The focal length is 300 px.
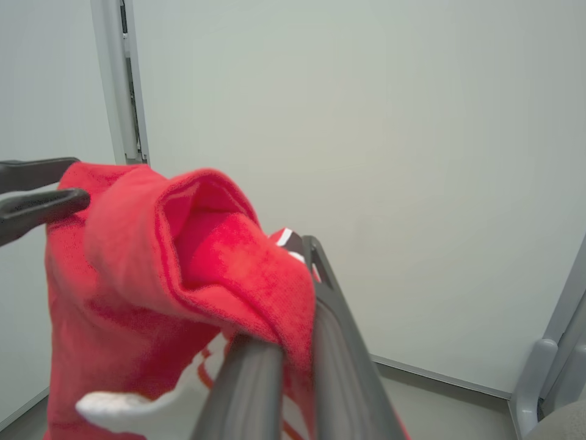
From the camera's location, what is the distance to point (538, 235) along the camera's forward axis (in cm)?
52.9

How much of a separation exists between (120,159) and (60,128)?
0.469 feet

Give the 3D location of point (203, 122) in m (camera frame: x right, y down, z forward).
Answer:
(-0.208, -0.227, 0.692)

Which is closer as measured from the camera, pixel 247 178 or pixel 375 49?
pixel 375 49

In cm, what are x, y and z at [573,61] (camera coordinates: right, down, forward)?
(42.5, -24.0, 43.8)

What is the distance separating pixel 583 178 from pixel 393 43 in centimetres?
38.5

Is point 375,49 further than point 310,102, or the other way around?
point 310,102

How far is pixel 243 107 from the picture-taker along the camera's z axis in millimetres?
644

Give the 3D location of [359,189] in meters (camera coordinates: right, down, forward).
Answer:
(0.138, -0.063, 0.617)

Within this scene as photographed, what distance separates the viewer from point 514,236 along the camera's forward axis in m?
0.544

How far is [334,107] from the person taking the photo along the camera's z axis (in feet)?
1.903

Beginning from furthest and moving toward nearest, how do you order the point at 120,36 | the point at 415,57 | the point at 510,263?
the point at 120,36, the point at 510,263, the point at 415,57

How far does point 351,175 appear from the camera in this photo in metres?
0.613

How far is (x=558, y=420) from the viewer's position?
1.194ft

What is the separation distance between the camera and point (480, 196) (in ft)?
1.782

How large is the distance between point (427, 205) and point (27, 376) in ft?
2.795

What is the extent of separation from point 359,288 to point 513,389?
38.3cm

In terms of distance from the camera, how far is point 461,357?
64.8 centimetres

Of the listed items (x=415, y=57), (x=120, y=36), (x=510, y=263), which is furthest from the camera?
(x=120, y=36)

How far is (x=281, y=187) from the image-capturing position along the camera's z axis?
67.8 centimetres

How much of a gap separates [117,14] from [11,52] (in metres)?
0.235

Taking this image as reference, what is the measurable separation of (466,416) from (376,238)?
456 mm

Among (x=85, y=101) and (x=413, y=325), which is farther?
(x=413, y=325)
